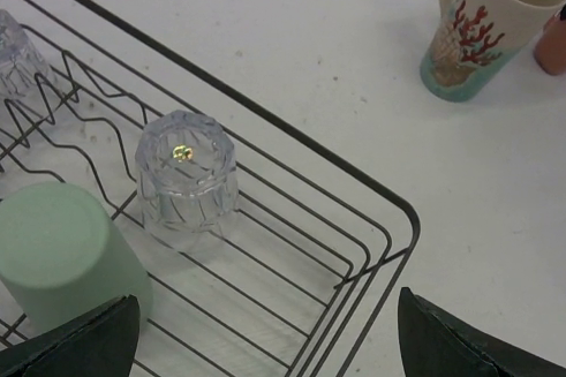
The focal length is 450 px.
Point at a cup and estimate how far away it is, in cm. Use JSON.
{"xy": [57, 250], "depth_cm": 22.2}
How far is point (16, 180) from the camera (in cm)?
38.6
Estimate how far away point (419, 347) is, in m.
0.12
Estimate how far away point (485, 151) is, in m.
0.49
